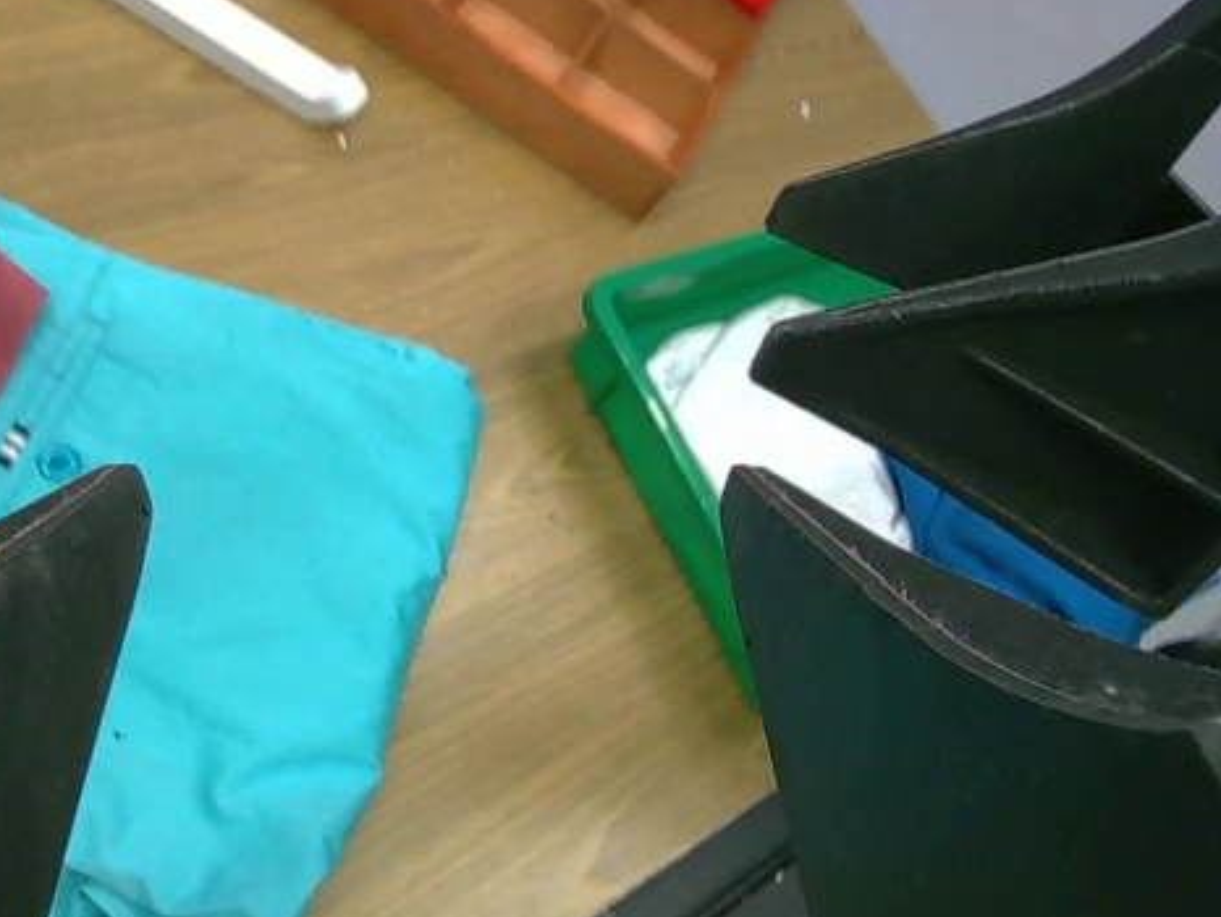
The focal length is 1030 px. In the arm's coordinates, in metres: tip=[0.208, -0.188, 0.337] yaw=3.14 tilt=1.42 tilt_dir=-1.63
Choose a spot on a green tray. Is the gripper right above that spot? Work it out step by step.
Green tray: pixel (653, 302)
Going straight down, the gripper lands at: (189, 779)
Offset right in the picture: about 0.214 m
Offset up in the picture: about 0.254 m
Picture right, in the arm's axes = (cos(yaw), sin(yaw)) = (cos(3.14), sin(3.14)) = (-1.000, 0.002)
Picture up, in the arm's axes = (-sin(yaw), cos(yaw)) = (-0.002, -1.000)
Move = offset right * picture right + offset up * picture up = 0.214 * (-1.000, 0.002) + 0.254 * (-0.002, -1.000) = (-0.215, -0.254) m
New position = tip + move = (0.208, -0.188) + (-0.215, -0.254) = (-0.007, -0.442) m
Distance to move = sqrt((-0.215)^2 + (-0.254)^2) = 0.333 m
Lined up (within 0.02 m)? 0.333 >= 0.02, so no
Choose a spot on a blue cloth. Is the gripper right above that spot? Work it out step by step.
Blue cloth: pixel (302, 446)
Going straight down, the gripper lands at: (189, 779)
Offset right in the picture: about 0.031 m
Offset up in the picture: about 0.141 m
Picture right, in the arm's axes = (cos(yaw), sin(yaw)) = (cos(3.14), sin(3.14)) = (-1.000, 0.002)
Picture up, in the arm's axes = (-sin(yaw), cos(yaw)) = (-0.002, -1.000)
Move = offset right * picture right + offset up * picture up = 0.031 * (-1.000, 0.002) + 0.141 * (-0.002, -1.000) = (-0.031, -0.141) m
New position = tip + move = (0.208, -0.188) + (-0.031, -0.141) = (0.177, -0.329) m
Distance to move = sqrt((-0.031)^2 + (-0.141)^2) = 0.144 m
Lined up (within 0.02 m)? 0.144 >= 0.02, so no
